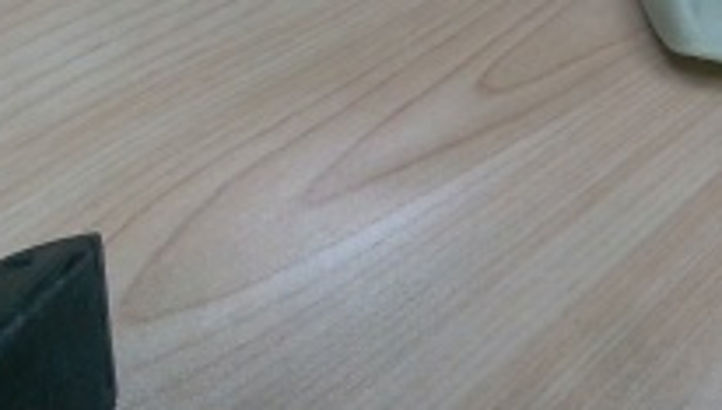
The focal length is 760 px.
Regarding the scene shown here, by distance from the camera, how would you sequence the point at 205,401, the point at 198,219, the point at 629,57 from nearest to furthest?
the point at 205,401 < the point at 198,219 < the point at 629,57

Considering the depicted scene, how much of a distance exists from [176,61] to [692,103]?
0.377 ft

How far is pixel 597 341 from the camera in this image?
13.3 cm

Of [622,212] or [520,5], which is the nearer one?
[622,212]

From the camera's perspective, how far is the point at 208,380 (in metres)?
0.120

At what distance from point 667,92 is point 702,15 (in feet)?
0.081

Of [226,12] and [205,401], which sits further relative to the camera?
[226,12]

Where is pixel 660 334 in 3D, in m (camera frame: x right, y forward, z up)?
(0.054, 0.135, -0.023)

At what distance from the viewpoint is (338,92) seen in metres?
0.163

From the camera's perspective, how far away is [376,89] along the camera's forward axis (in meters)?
0.164

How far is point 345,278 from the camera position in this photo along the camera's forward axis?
0.134 metres

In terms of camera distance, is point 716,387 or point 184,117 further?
point 184,117

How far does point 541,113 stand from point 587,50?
0.026m

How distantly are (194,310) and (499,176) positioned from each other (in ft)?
0.216

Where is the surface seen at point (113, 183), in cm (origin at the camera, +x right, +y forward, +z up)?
(-4.6, 14.1, 0.4)

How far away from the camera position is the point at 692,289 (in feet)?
0.467

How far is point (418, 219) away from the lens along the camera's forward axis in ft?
0.474

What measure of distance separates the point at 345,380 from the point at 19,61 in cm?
9.5

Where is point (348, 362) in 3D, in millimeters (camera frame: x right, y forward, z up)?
(-2, 125, -26)

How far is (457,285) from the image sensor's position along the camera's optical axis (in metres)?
0.136

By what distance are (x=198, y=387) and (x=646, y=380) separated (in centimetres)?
7.6

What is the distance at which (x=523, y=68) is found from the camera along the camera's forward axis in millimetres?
174

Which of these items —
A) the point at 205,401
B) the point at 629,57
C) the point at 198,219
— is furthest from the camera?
the point at 629,57
